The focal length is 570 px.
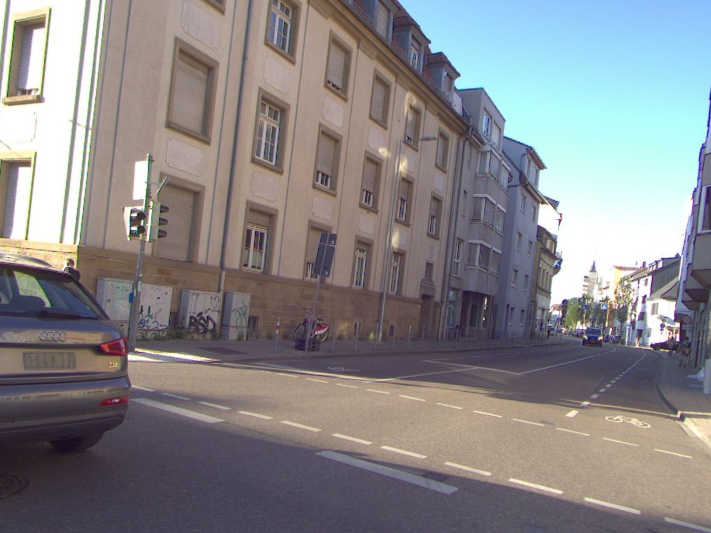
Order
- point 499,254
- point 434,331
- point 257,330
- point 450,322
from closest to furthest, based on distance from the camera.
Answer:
point 257,330, point 434,331, point 450,322, point 499,254

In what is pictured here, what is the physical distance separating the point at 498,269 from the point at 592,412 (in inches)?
1293

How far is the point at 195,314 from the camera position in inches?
616

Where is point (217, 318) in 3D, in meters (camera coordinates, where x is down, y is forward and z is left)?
(1.45, 16.39, 3.95)

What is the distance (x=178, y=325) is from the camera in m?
15.6

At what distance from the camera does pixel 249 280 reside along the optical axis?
17898 millimetres

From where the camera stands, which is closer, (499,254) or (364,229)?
(364,229)

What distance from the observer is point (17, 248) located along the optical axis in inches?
554

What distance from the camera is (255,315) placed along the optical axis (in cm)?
1827

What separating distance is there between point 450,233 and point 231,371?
22.3m

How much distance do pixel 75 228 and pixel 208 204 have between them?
3.99 meters

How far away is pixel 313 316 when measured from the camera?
1727 centimetres

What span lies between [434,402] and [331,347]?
953cm

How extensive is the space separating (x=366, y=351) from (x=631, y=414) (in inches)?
392

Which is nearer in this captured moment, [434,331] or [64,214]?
[64,214]

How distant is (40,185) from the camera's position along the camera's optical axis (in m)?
14.0

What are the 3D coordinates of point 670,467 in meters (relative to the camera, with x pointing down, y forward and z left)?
(2.52, 7.26, -4.12)

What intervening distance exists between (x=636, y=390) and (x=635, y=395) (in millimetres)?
2033

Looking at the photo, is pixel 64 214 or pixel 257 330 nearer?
pixel 64 214

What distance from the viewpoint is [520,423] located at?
29.6 feet

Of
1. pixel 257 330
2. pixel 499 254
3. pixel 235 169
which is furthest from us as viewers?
pixel 499 254

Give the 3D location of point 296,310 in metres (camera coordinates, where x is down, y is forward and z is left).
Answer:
(1.49, 20.16, 2.06)

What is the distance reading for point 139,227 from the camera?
39.6ft
